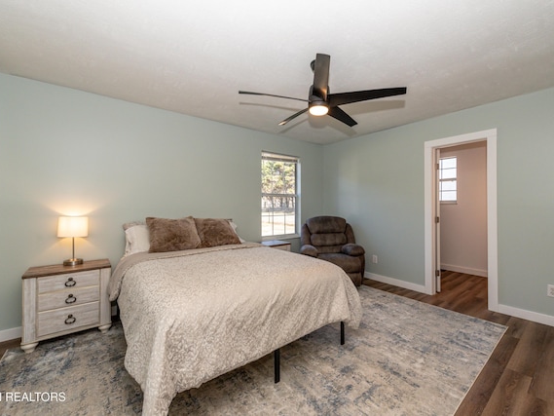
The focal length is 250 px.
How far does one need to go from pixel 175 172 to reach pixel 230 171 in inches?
31.7

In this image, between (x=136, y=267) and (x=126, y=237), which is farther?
(x=126, y=237)

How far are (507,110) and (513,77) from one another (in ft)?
2.18

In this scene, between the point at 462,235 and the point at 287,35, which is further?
the point at 462,235

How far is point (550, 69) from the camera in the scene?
215 centimetres

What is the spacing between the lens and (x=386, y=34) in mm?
1759

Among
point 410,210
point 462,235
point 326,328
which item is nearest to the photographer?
point 326,328

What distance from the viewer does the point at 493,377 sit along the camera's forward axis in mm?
1791

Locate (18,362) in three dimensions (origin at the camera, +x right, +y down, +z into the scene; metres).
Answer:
(-2.09, 1.26, 2.14)

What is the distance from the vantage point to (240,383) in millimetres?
1830

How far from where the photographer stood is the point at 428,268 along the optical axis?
11.6 feet

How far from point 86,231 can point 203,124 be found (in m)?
1.97

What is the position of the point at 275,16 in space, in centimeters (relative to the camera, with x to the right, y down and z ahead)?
(-1, -125, 163)

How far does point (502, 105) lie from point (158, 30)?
12.0 feet

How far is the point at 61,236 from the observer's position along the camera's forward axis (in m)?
2.52

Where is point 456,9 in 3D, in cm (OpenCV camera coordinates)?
(113, -125, 151)

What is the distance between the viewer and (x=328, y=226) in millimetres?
4356

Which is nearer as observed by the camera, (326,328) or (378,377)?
(378,377)

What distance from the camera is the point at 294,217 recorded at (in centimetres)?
487

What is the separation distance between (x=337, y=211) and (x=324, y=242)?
92cm

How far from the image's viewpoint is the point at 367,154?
4.35m

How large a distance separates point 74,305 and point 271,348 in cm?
200

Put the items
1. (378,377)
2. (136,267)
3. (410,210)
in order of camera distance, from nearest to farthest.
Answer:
(378,377)
(136,267)
(410,210)
